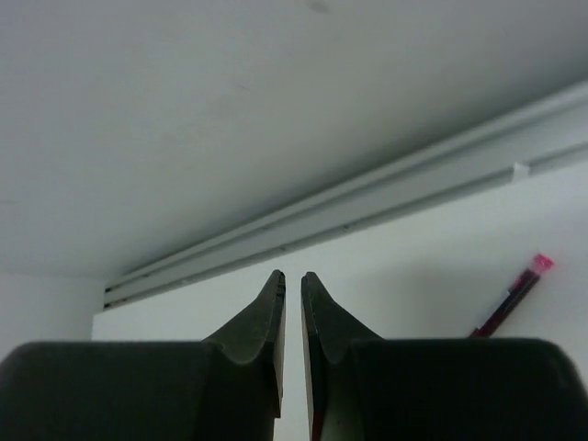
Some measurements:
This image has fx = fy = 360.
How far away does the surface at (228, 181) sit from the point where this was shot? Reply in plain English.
The surface at (228, 181) has a depth from the camera of 36.4 cm.
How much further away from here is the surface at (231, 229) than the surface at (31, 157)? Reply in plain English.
The surface at (231, 229) is farther from the camera than the surface at (31, 157) by 17.7 cm.
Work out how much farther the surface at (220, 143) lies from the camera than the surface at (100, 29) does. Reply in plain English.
The camera's distance to the surface at (220, 143) is greater than its distance to the surface at (100, 29) by 10.8 cm.
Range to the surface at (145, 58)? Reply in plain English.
In this image, the depth of the surface at (145, 58) is roughly 21.3 cm.
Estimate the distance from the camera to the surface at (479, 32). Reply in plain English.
The depth of the surface at (479, 32) is 20.3 cm.
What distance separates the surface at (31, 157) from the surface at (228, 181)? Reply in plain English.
The surface at (228, 181) lies at a distance from the surface at (31, 157) of about 17.0 cm.
